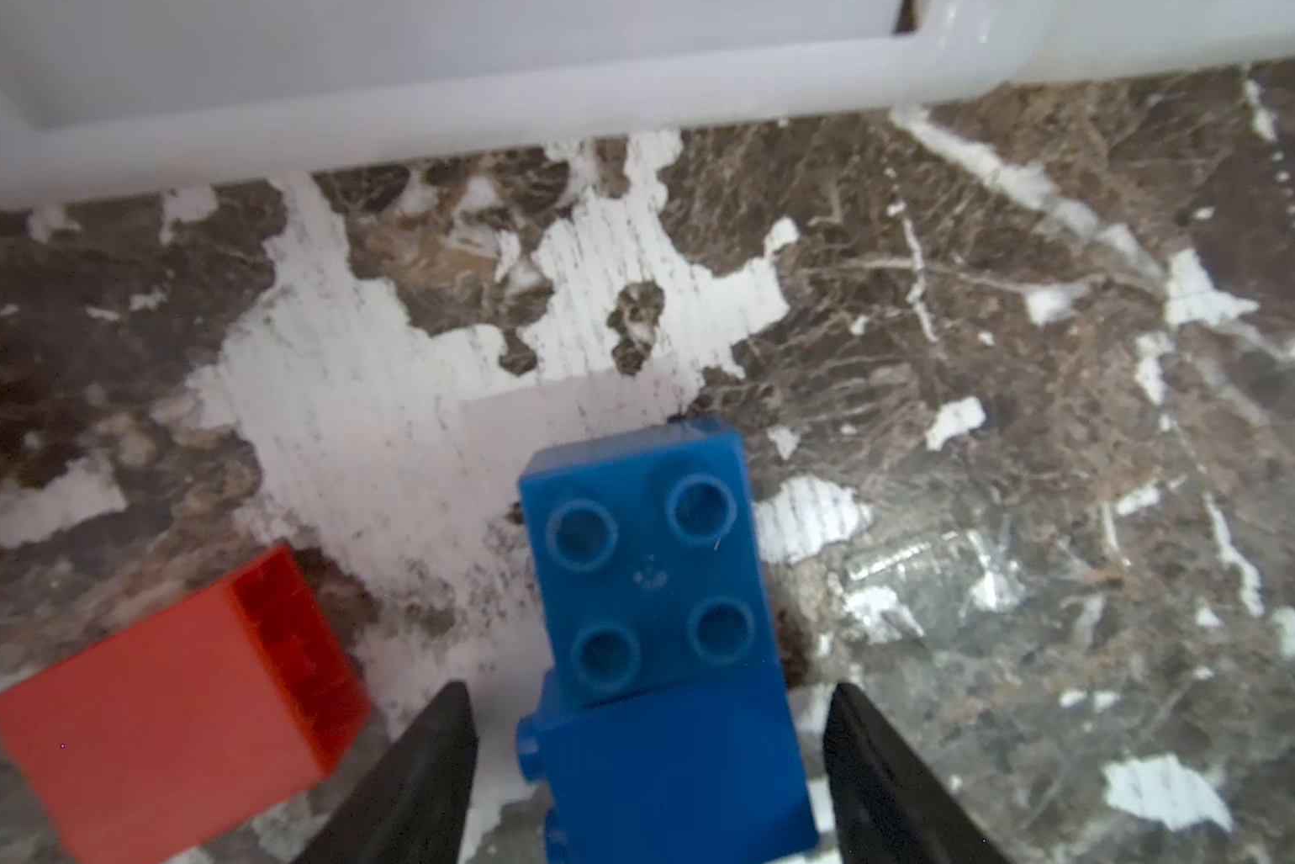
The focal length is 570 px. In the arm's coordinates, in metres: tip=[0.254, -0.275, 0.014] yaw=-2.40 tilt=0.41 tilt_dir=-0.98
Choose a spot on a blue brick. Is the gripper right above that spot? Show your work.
Blue brick: pixel (636, 506)
Going straight down, the gripper lands at: (642, 719)
Offset right in the picture ≈ -0.002 m
Offset up in the picture ≈ 0.037 m
Picture right, in the arm's axes = (cos(yaw), sin(yaw)) = (cos(-2.40), sin(-2.40)) = (-0.737, -0.675)
Picture up, in the arm's axes = (-sin(yaw), cos(yaw)) = (0.675, -0.737)
Move = offset right * picture right + offset up * picture up = -0.002 * (-0.737, -0.675) + 0.037 * (0.675, -0.737) = (0.026, -0.026) m
New position = tip + move = (0.254, -0.275) + (0.026, -0.026) = (0.280, -0.301) m
Distance to move = sqrt(0.026^2 + (-0.026)^2) = 0.037 m
Lined up (within 0.02 m)? 0.037 >= 0.02, so no
